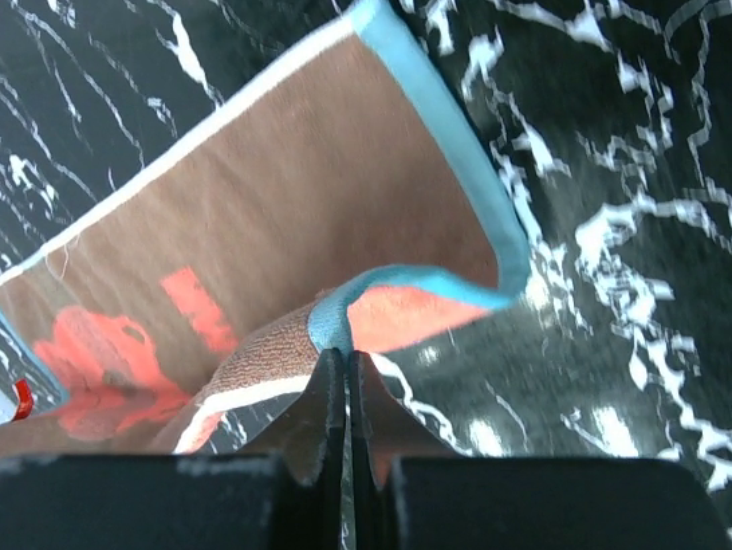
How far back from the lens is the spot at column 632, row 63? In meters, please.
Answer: 0.17 meters
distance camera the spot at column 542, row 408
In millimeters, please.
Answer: 257 millimeters
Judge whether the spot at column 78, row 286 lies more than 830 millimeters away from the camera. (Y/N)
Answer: N
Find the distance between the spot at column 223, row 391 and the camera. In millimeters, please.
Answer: 197 millimeters
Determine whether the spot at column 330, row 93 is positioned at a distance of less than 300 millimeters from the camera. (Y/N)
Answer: Y
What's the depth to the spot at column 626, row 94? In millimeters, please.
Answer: 173 millimeters
